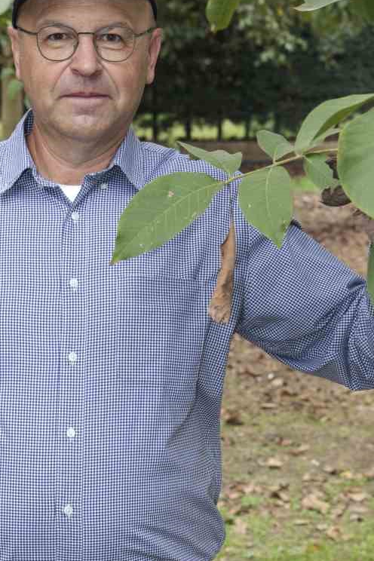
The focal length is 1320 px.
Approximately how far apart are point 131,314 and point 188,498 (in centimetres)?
35

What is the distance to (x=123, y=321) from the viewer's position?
2.38 metres

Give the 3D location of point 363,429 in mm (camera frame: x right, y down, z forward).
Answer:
(1080, 913, 8208)

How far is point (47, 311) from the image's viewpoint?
238 centimetres

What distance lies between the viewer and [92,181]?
248cm

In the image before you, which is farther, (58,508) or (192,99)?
(192,99)

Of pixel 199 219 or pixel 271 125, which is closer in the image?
pixel 199 219

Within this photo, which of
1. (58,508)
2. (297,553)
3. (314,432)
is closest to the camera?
(58,508)

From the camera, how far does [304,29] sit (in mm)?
20063

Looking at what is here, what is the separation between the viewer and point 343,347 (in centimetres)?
245

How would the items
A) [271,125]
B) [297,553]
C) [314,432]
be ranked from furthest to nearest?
[271,125] > [314,432] > [297,553]

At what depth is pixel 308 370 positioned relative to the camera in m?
2.54

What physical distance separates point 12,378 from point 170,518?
0.38 metres

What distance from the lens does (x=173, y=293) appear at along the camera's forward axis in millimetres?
2416

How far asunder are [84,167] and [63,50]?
0.23 metres

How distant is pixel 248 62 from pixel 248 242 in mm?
18620

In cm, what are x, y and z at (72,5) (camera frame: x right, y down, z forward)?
(-21, -51, 243)

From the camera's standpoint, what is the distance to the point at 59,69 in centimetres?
241

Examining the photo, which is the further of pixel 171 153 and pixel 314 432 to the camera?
pixel 314 432

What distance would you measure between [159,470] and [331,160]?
3.08ft

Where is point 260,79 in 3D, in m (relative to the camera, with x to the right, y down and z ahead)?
(1.16, -3.17, 20.87)

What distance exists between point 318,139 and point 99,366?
3.40 ft

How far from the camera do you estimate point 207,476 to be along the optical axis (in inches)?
97.7
